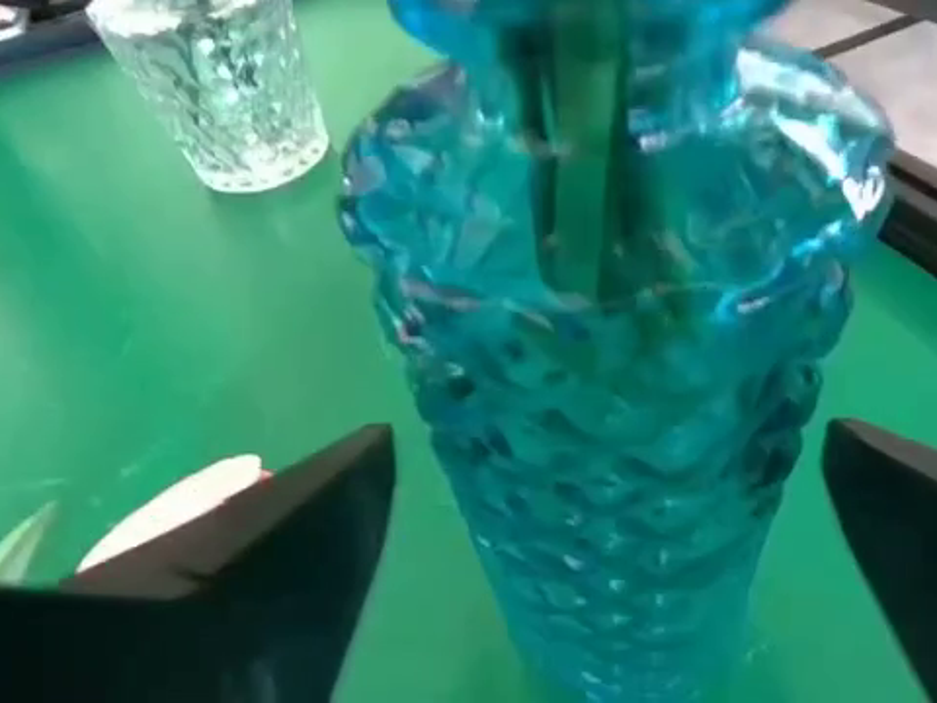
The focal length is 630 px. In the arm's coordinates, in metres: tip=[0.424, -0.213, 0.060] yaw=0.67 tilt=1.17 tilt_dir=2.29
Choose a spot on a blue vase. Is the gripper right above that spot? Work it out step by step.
Blue vase: at (623, 372)
Where the gripper would land: (605, 601)
Error right in the image ≈ 0.003 m
Error up in the image ≈ -0.019 m (measured parallel to the ground, though from here the point appears above the landing spot)
Image right, in the arm's axes = (cos(yaw), sin(yaw)) = (cos(0.67), sin(0.67)) = (0.784, 0.621)
Image up, in the arm's axes = (-sin(yaw), cos(yaw)) = (-0.621, 0.784)
Move = error right × image right + error up × image up = 0.003 × (0.784, 0.621) + (-0.019) × (-0.621, 0.784) = (0.014, -0.013) m
New position = tip + move = (0.424, -0.213) + (0.014, -0.013) = (0.438, -0.226) m
Distance to move = √(0.014² + (-0.013)²) = 0.019 m
Lined up (within 0.02 m)? 0.019 < 0.02, so yes
